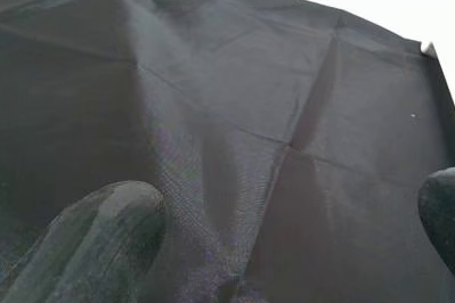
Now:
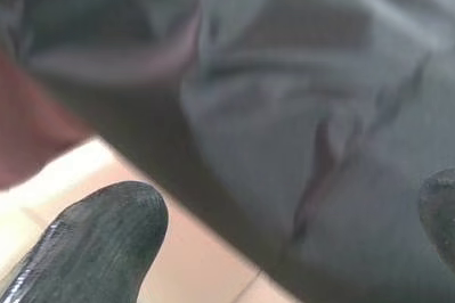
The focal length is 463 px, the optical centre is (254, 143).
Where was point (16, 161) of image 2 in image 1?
out of view
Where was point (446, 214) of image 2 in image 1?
on the gripper
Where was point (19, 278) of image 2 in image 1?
on the gripper
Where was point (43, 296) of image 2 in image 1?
on the gripper
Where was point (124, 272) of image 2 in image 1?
on the gripper
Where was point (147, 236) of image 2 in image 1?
on the gripper
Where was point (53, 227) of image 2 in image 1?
on the gripper
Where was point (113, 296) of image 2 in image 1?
on the gripper
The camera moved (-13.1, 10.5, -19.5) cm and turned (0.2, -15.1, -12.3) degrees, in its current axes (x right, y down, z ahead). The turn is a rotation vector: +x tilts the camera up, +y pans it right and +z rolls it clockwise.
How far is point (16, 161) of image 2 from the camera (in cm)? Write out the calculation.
Same point in image 1: out of view, so can't triangulate
Estimated depth ≈ 56.2 cm
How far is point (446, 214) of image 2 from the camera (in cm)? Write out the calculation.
Same point in image 1: it moves with the camera, so can't triangulate
Estimated depth ≈ 9.2 cm
